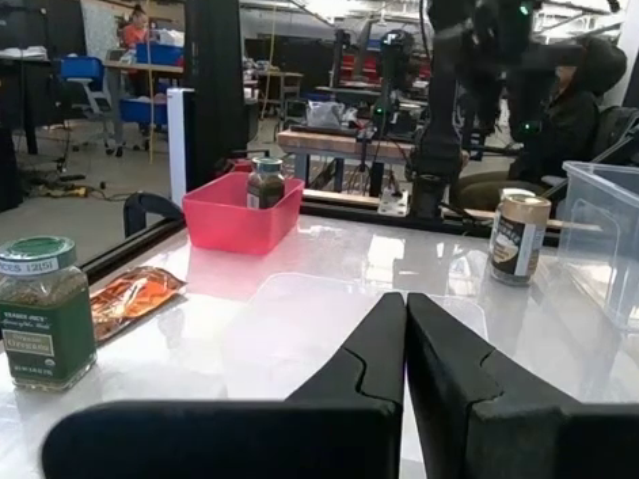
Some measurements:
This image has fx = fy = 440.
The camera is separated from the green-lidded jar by 0.30 meters.
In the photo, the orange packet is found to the left of the gripper.
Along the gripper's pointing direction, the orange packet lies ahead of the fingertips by 0.30 meters.
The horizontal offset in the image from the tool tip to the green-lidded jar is 0.23 meters left.
